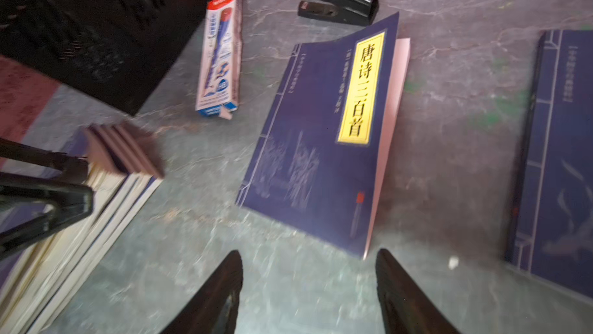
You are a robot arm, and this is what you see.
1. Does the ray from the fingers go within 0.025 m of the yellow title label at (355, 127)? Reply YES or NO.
NO.
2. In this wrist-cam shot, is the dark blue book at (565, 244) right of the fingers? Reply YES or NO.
YES.
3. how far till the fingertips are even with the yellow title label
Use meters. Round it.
0.11 m.
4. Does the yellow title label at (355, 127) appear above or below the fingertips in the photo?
Above.
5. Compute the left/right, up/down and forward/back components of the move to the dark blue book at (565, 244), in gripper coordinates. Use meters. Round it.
Right by 0.16 m, then down by 0.03 m, then forward by 0.04 m.
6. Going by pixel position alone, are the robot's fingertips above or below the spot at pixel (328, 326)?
Above.
